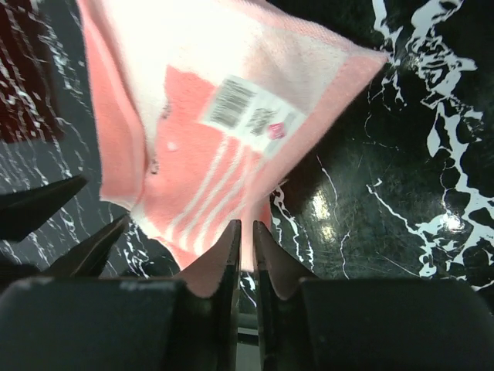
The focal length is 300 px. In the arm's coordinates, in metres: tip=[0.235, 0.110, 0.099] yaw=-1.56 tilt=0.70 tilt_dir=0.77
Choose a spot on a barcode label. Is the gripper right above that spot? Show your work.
Barcode label: at (234, 98)
Where the gripper would land: (308, 175)
Error right in the picture ~ -0.049 m
Error up in the picture ~ 0.054 m
Picture right, in the arm's axes = (cos(yaw), sin(yaw)) = (cos(-1.56), sin(-1.56)) = (0.011, -1.000)
Picture up, in the arm's axes = (-sin(yaw), cos(yaw)) = (1.000, 0.011)
Move = error right * picture right + error up * picture up = -0.049 * (0.011, -1.000) + 0.054 * (1.000, 0.011) = (0.053, 0.050) m
New position = tip + move = (0.235, 0.110) + (0.053, 0.050) = (0.288, 0.160) m
Length of the move = sqrt(0.053**2 + 0.050**2) = 0.073 m
Lined up (within 0.02 m)? 0.073 >= 0.02, so no
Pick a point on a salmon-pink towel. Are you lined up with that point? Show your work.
Salmon-pink towel: at (217, 92)
Where the gripper would land: (308, 175)
Error right in the picture ~ -0.063 m
Error up in the picture ~ 0.058 m
Picture right, in the arm's axes = (cos(yaw), sin(yaw)) = (cos(-1.56), sin(-1.56)) = (0.011, -1.000)
Picture up, in the arm's axes = (-sin(yaw), cos(yaw)) = (1.000, 0.011)
Move = error right * picture right + error up * picture up = -0.063 * (0.011, -1.000) + 0.058 * (1.000, 0.011) = (0.057, 0.064) m
New position = tip + move = (0.235, 0.110) + (0.057, 0.064) = (0.292, 0.174) m
Length of the move = sqrt(0.057**2 + 0.064**2) = 0.086 m
Lined up (within 0.02 m)? 0.086 >= 0.02, so no
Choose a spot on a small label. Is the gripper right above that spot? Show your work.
Small label: at (244, 110)
Where the gripper would land: (308, 175)
Error right in the picture ~ -0.043 m
Error up in the picture ~ 0.046 m
Picture right, in the arm's axes = (cos(yaw), sin(yaw)) = (cos(-1.56), sin(-1.56)) = (0.011, -1.000)
Picture up, in the arm's axes = (-sin(yaw), cos(yaw)) = (1.000, 0.011)
Move = error right * picture right + error up * picture up = -0.043 * (0.011, -1.000) + 0.046 * (1.000, 0.011) = (0.046, 0.044) m
New position = tip + move = (0.235, 0.110) + (0.046, 0.044) = (0.281, 0.154) m
Length of the move = sqrt(0.046**2 + 0.044**2) = 0.064 m
Lined up (within 0.02 m)? 0.064 >= 0.02, so no
